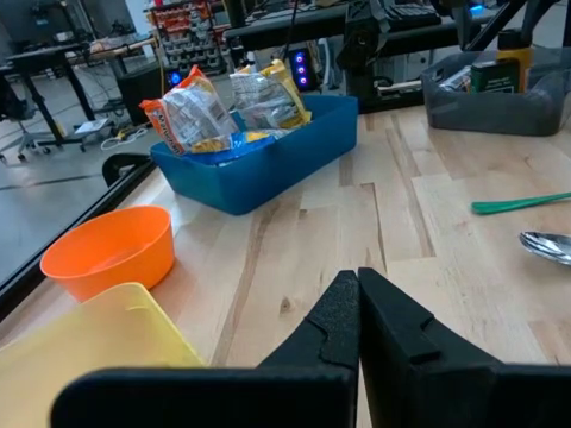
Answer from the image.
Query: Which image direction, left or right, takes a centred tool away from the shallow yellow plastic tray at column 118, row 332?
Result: Right.
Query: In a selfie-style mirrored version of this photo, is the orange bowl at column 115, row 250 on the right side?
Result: Yes.
